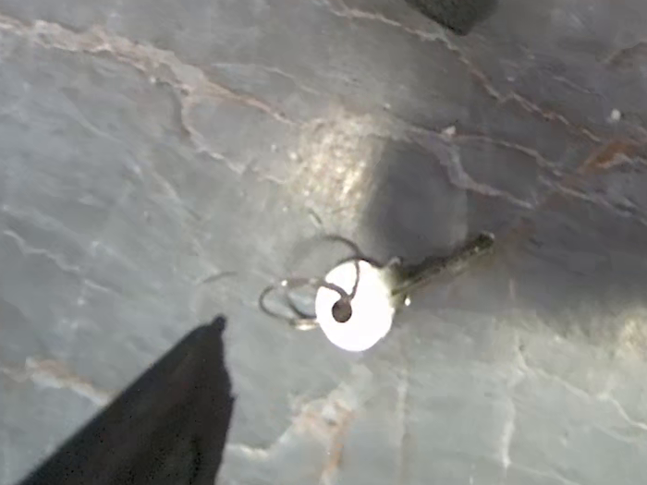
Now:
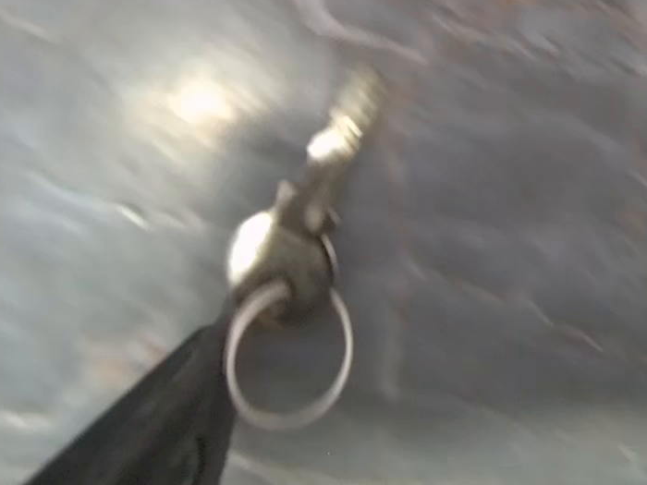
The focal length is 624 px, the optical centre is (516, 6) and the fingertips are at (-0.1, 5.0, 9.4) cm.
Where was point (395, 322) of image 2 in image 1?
[510, 407]
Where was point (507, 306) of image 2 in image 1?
[596, 402]
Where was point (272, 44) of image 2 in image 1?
[426, 193]
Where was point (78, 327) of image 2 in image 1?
[291, 388]
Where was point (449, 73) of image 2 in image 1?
[552, 219]
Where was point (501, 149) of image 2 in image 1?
[591, 279]
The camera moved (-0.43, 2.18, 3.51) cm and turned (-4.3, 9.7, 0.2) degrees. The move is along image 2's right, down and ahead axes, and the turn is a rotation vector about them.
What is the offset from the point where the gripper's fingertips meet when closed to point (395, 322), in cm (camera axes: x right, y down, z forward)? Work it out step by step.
Match in image 1: (510, 407)
Lens distortion: small, but non-square pixels can throw off triangulation
Depth ≈ 9.9 cm
Right of the camera ≈ -1.9 cm
Down from the camera ≈ 4.7 cm
From the fingertips = (right, down, depth) − fingertips = (-1.9, 4.7, 9.9) − (-0.1, 5.0, 9.4) = (-1.8, -0.3, 0.5) cm
If I closed now, would that point be between the fingertips? maybe
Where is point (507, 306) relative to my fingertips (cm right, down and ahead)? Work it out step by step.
Match in image 1: (596, 402)
Lens distortion: small, but non-square pixels can throw off triangulation
Depth ≈ 10.1 cm
Right of the camera ≈ -0.1 cm
Down from the camera ≈ 4.6 cm
From the fingertips = (right, down, depth) − fingertips = (-0.1, 4.6, 10.1) − (-0.1, 5.0, 9.4) = (0.0, -0.4, 0.7) cm
If I closed now, would that point be between the fingertips? maybe
